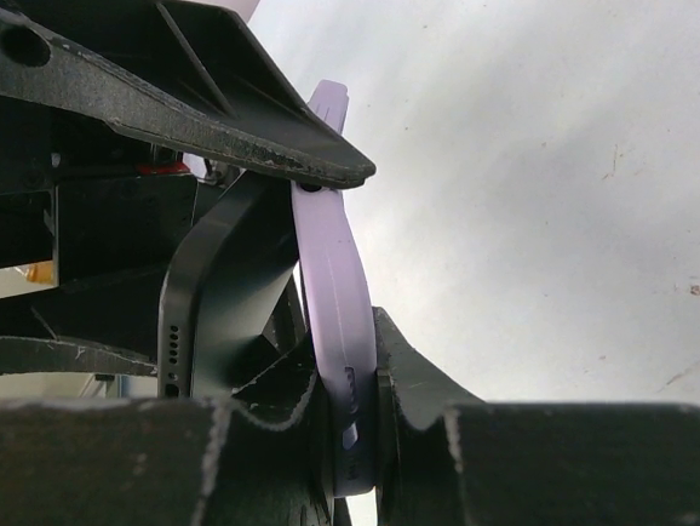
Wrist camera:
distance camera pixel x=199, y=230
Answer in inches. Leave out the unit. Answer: 4.1
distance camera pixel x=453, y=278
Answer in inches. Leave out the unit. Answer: 11.0
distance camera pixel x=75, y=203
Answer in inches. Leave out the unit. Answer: 6.3
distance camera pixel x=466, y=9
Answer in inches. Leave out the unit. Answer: 12.2
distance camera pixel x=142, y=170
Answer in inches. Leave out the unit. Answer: 6.8
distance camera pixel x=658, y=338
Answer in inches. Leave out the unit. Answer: 7.5
